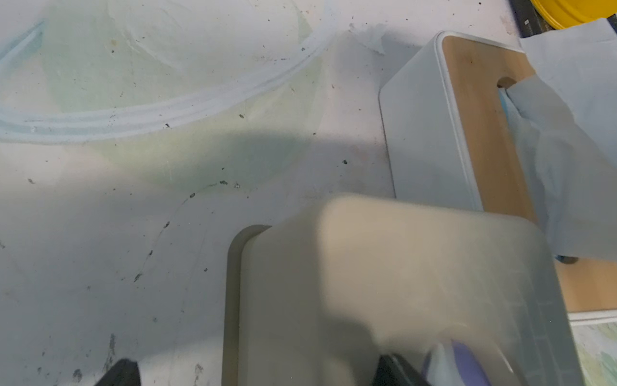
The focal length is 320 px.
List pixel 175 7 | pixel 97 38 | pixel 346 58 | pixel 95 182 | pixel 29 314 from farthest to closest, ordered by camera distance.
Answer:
1. pixel 346 58
2. pixel 175 7
3. pixel 97 38
4. pixel 95 182
5. pixel 29 314

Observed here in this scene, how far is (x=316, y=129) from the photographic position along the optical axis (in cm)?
24.1

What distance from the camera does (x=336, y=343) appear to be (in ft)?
0.330

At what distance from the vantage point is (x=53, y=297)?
145 mm

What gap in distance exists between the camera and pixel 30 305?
0.460 feet

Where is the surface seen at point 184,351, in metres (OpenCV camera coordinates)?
(-0.066, 0.078, 0.165)

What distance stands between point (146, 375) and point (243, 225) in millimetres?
88

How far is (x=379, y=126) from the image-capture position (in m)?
0.267

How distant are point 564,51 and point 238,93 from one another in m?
0.189

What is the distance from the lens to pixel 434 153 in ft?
0.724

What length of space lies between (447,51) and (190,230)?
195 mm

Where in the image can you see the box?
(382, 268)

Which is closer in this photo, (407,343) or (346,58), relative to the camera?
(407,343)

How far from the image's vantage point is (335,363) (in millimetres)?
99

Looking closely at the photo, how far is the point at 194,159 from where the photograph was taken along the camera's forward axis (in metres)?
0.194

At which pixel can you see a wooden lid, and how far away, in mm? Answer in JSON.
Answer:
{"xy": [472, 128], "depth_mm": 212}

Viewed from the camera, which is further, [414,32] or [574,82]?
[414,32]

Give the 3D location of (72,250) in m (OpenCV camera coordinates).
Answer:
(-0.123, 0.028, 0.153)
